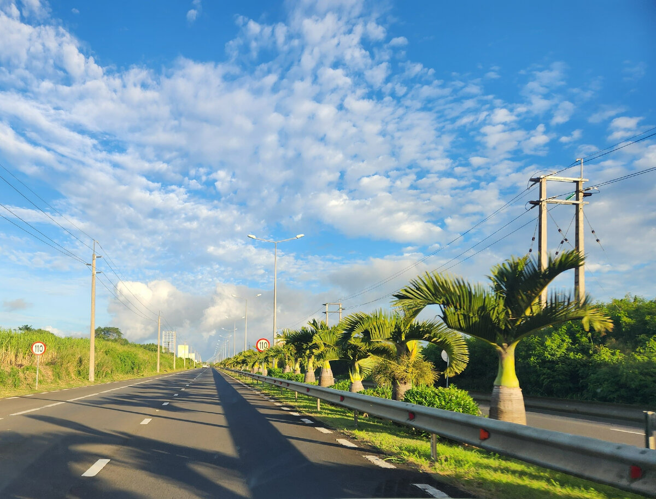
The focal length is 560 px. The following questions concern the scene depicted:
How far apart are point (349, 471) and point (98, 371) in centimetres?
5552

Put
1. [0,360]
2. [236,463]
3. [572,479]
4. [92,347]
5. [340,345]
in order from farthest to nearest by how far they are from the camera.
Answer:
[92,347], [0,360], [340,345], [236,463], [572,479]

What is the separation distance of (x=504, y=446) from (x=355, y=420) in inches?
262

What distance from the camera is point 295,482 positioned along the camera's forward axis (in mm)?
6930

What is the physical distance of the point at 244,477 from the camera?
7273 mm

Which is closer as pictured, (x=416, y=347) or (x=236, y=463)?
(x=236, y=463)

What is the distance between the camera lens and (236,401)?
22641 millimetres

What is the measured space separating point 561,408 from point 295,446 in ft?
67.3

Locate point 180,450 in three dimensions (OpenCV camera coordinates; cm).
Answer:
(-251, 342, 952)

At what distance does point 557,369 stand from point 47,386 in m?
32.1

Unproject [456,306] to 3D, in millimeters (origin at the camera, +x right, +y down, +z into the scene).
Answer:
(2362, 1048, 10305)

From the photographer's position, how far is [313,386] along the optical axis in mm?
16266

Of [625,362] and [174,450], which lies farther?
[625,362]

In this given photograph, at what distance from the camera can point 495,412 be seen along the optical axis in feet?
30.9

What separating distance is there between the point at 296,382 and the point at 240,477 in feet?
43.6

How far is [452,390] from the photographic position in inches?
435

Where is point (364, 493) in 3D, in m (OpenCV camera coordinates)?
(0.41, 2.70, 6.20)

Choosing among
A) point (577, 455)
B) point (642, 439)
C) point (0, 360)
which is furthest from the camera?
point (0, 360)

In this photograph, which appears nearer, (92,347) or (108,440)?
(108,440)

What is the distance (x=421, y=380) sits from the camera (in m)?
14.6

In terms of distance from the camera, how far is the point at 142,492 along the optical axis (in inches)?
253

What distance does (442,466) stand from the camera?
25.1 feet

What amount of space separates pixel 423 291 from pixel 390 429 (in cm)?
362
